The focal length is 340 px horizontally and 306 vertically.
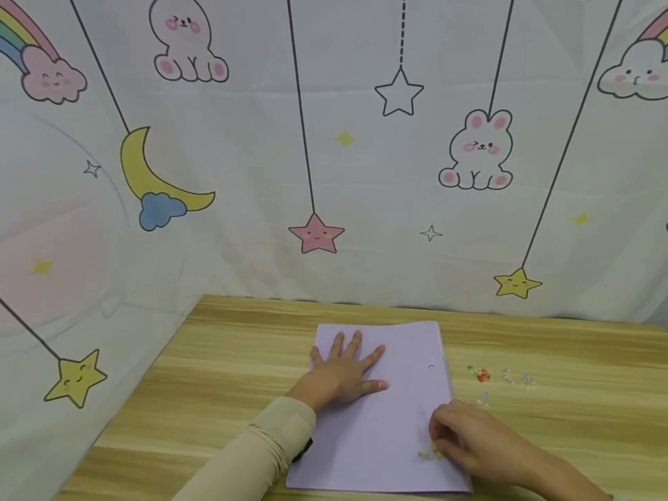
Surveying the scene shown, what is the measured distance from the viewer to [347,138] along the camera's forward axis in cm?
52.6

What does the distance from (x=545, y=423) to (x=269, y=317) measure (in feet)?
1.776

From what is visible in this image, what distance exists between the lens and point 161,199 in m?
0.650

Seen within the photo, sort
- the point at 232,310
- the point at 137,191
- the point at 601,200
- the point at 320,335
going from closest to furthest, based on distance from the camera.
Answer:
the point at 601,200
the point at 137,191
the point at 320,335
the point at 232,310

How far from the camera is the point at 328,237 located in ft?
2.147

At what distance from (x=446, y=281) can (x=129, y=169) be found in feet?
2.038

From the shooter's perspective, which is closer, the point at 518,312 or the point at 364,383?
the point at 364,383

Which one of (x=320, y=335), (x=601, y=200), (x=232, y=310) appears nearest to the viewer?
(x=601, y=200)

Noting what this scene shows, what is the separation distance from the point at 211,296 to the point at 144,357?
0.202 m

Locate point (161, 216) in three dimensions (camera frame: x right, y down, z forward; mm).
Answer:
(-319, -70, 659)

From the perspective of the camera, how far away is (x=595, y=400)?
0.536 meters

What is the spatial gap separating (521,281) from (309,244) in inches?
16.78

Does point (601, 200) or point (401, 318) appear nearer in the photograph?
point (601, 200)

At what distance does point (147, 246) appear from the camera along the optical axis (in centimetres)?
62.9

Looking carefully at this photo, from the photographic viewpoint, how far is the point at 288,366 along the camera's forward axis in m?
0.637

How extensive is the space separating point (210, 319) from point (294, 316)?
176 millimetres

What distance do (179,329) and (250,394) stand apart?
23.4cm

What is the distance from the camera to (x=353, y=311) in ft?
2.463

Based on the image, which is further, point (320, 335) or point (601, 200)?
point (320, 335)

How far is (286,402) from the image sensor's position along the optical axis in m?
0.442

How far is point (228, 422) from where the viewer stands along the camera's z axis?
21.97 inches

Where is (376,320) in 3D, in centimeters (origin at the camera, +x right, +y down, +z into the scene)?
(9.1, 16.5, 71.2)

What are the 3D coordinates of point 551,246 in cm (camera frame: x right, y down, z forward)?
(39.0, -0.8, 58.4)
